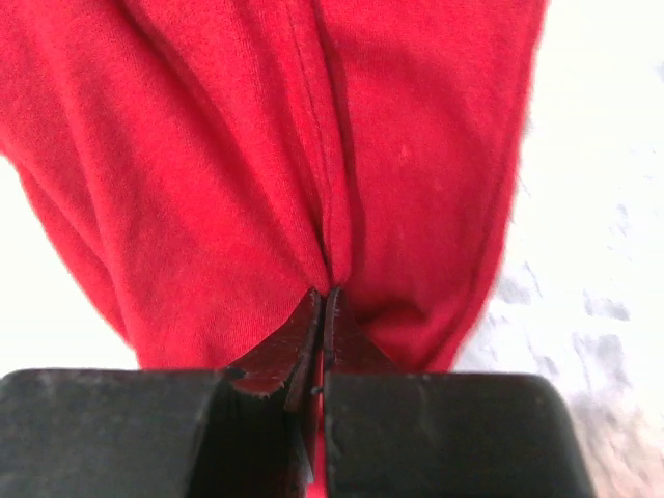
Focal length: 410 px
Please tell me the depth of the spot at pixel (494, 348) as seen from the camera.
16.2 cm
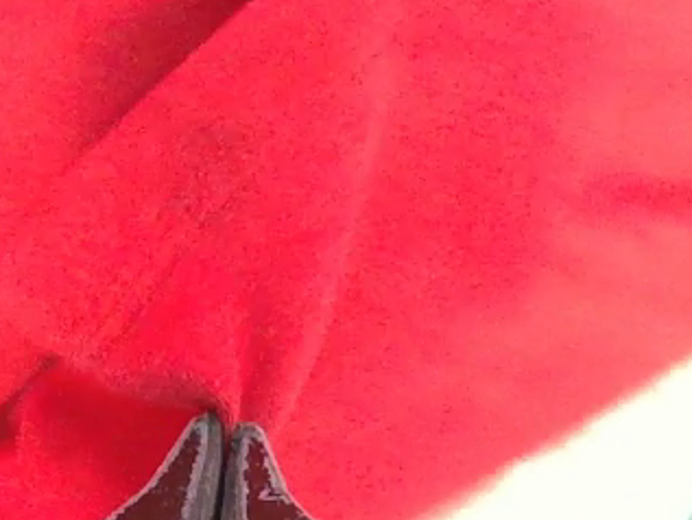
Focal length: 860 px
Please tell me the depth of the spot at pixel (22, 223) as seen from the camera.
19.9 cm
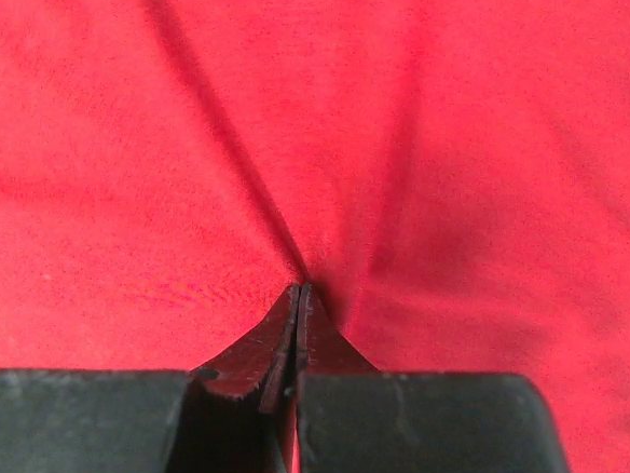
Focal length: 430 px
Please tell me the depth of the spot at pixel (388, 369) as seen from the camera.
15.5 cm
